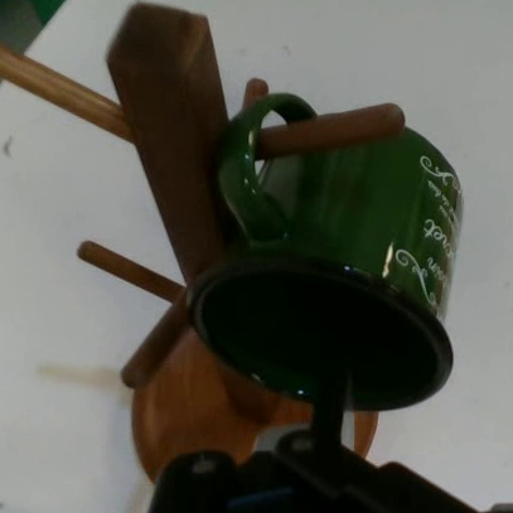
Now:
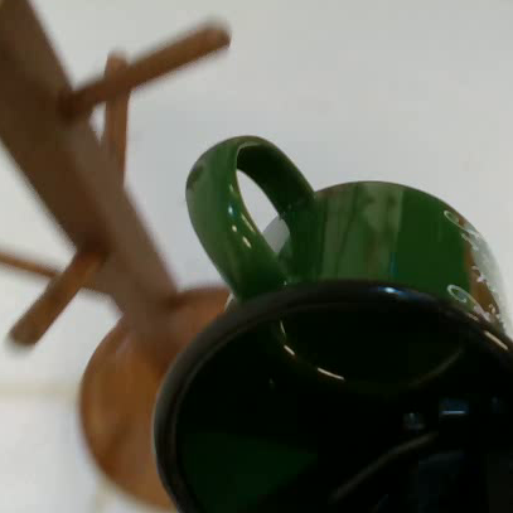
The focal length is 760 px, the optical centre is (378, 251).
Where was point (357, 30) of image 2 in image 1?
[427, 40]
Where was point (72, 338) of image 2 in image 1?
[128, 331]
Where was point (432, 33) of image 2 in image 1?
[504, 51]
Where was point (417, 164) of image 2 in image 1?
[482, 186]
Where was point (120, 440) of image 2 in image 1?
[173, 442]
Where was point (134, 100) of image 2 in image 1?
hidden
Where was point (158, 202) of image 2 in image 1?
hidden
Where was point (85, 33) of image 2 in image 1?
hidden
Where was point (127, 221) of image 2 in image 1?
hidden
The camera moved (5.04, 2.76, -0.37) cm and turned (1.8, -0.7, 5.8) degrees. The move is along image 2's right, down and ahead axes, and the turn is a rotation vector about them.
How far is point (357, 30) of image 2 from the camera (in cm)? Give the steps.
Same point in image 1: (427, 40)
Lens distortion: small
Without the rotation = (427, 40) rotated by (-1.8, 0.7, -5.8) degrees = (416, 61)
Parallax in x = 416 − 357 = 59 px
Pixels from centre = 416 − 378 = 38 px
Depth = (focal length × move right − pixels from centre × move ahead) / parallax = (760 × 5.04 − 38 × (-0.37)) / 59 = (3830.4 − (-14.06)) / 59 = 3844.46 / 59 = 65.2 cm
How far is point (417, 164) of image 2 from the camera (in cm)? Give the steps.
Same point in image 1: (482, 186)
Lens distortion: small
Without the rotation = (482, 186) rotated by (-1.8, 0.7, -5.8) degrees = (485, 199)
Parallax in x = 485 − 417 = 68 px
Pixels from centre = 485 − 378 = 107 px
Depth = (focal length × move right − pixels from centre × move ahead) / parallax = (760 × 5.04 − 107 × (-0.37)) / 68 = (3830.4 − (-39.59)) / 68 = 3869.99 / 68 = 56.9 cm
